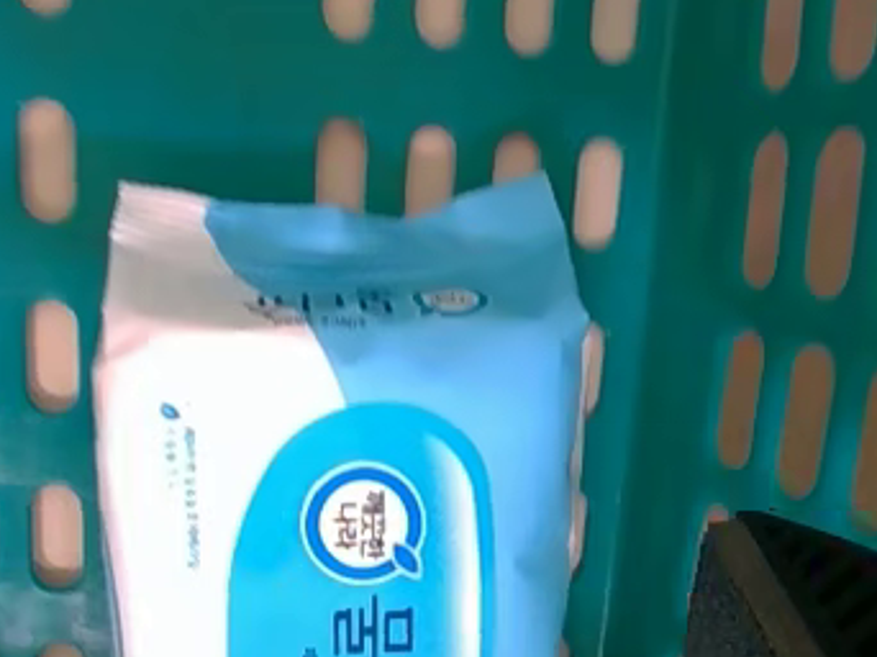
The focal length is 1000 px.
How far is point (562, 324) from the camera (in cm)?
16.8
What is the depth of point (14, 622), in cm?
21.1
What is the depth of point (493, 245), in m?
0.181
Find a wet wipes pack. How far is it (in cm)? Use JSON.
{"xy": [334, 391], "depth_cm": 16.2}
